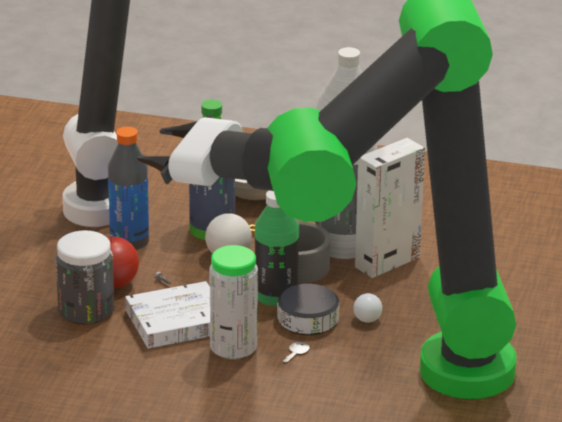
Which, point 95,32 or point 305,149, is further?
point 95,32

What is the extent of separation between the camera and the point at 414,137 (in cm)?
548.3

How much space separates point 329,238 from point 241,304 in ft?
0.91

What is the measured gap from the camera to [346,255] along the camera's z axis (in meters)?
3.48

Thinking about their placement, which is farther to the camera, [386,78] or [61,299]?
[61,299]

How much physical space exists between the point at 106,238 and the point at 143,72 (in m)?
2.47

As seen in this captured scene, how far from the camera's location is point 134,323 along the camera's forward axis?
130.57 inches

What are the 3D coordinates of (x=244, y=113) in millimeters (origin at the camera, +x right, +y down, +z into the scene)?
(-86, -226, 5574)

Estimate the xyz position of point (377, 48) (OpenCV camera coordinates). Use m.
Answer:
(0.236, -0.398, 5.875)

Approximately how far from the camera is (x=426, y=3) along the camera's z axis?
9.684ft

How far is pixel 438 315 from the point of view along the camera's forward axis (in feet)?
10.33

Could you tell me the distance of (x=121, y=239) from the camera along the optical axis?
338.9cm

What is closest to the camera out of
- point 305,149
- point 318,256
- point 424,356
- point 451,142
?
point 305,149

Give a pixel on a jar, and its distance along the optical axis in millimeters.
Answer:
[233, 302], 3197 millimeters

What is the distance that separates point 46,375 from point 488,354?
0.59 m

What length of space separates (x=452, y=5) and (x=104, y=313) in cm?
71.2

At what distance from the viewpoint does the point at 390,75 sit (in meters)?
2.88

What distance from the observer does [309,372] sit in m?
3.23
